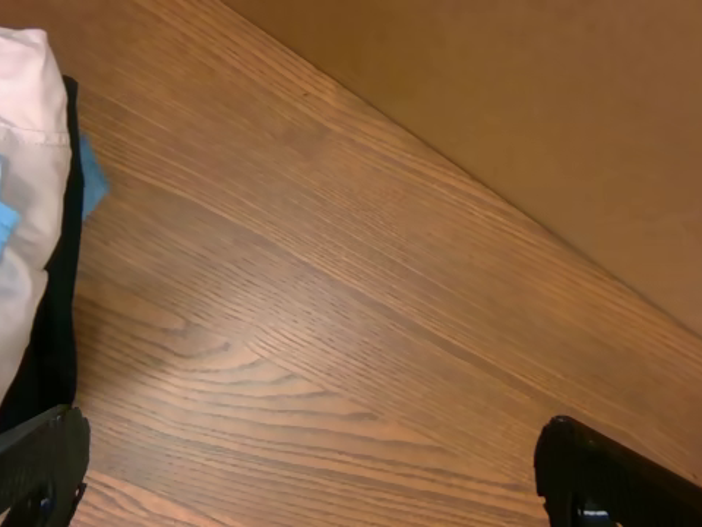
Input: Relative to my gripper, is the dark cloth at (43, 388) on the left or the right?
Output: left
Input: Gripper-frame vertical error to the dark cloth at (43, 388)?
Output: Down 118 mm.
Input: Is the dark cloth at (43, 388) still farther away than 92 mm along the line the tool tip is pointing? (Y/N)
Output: Y.
